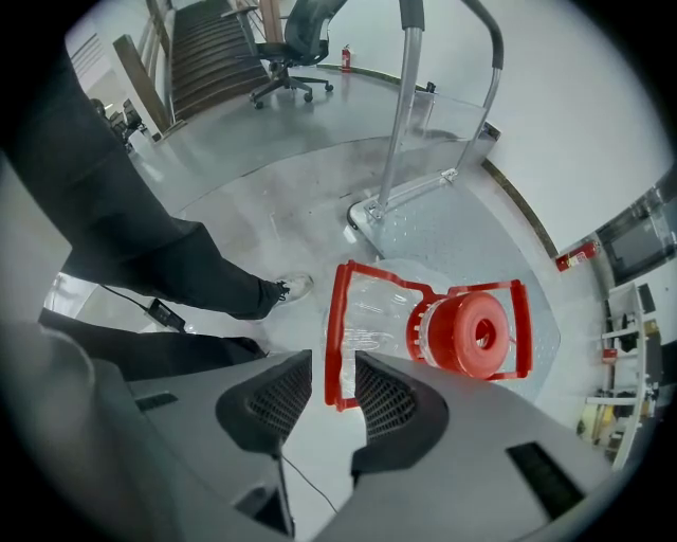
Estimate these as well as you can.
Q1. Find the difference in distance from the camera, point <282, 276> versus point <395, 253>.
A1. 184 millimeters

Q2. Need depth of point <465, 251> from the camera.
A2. 472 millimeters

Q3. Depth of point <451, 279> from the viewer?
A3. 439 millimeters

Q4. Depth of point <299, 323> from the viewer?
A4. 610 millimeters

